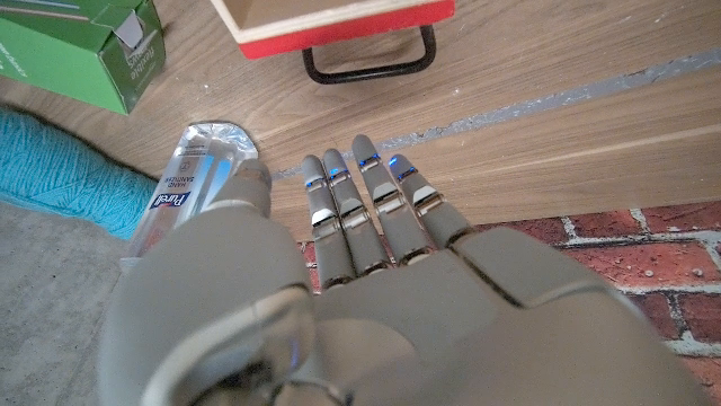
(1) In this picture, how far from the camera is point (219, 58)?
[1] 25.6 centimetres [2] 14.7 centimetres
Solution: [1] 25.6 centimetres
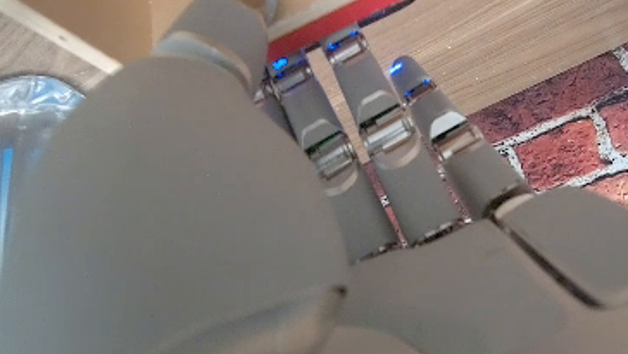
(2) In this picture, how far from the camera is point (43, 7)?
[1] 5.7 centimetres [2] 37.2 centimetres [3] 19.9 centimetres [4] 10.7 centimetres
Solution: [4] 10.7 centimetres
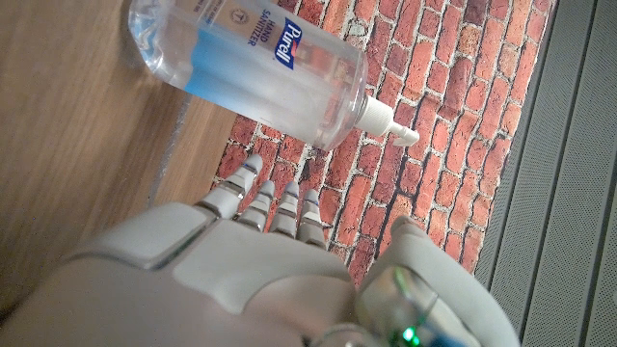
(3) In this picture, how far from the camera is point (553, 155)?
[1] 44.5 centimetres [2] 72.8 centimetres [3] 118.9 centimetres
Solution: [3] 118.9 centimetres
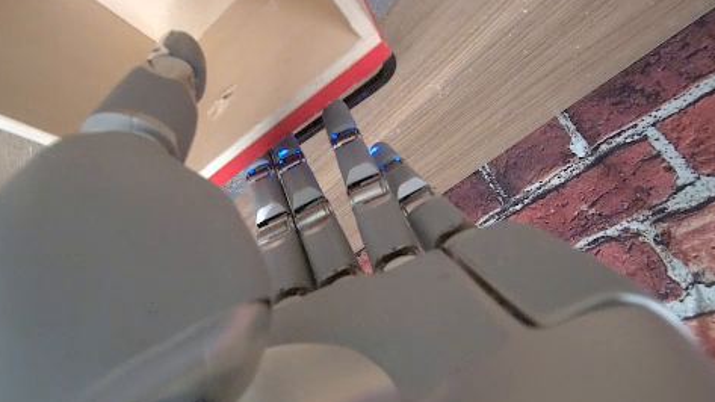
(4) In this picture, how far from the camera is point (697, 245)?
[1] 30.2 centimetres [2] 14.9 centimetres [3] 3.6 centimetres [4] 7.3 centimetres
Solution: [1] 30.2 centimetres
